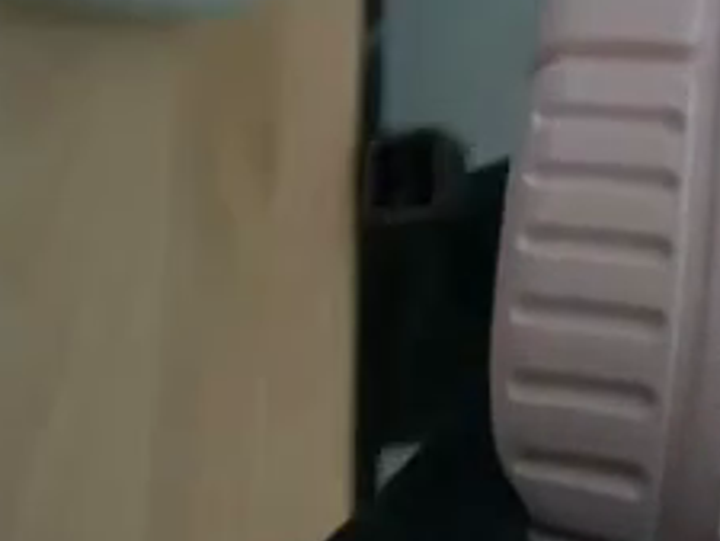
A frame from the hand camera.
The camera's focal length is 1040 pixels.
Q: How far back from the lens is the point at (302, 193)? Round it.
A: Roughly 52 cm.
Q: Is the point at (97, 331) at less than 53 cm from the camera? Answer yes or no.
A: Yes.
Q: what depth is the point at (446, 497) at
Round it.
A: Roughly 8 cm.
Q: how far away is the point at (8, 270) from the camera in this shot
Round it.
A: Roughly 34 cm.
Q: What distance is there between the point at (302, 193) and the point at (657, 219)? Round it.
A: Roughly 45 cm.
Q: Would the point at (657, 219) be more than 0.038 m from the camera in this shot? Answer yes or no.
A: Yes.
